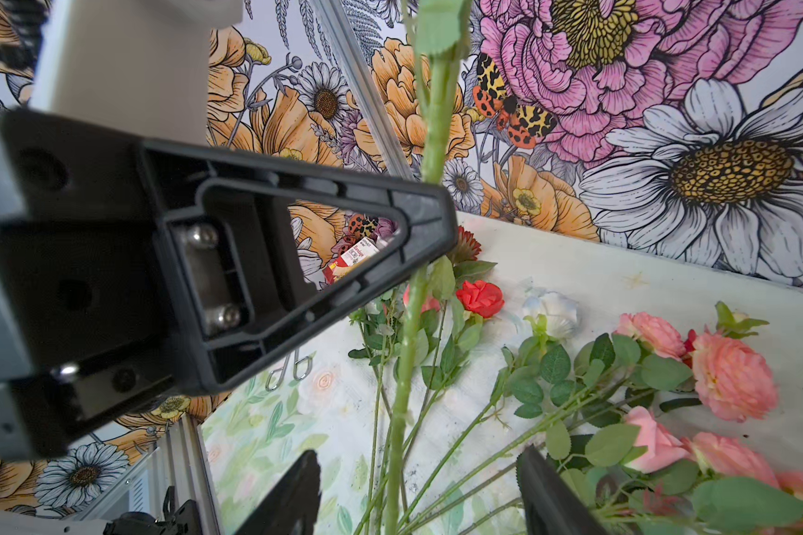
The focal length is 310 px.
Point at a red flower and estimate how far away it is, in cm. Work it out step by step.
Location: (479, 297)
Endpoints: (461, 288), (502, 306)
Size in pixels = √((502 − 461)² + (306 − 288)²) = 45 px
True size ≈ 7.0 cm
Distance = focal length × true size ÷ size in pixels = 310 × 7.0 ÷ 45 = 48.2 cm
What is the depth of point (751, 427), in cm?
31.3
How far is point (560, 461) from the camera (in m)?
0.343
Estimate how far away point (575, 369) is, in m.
0.397
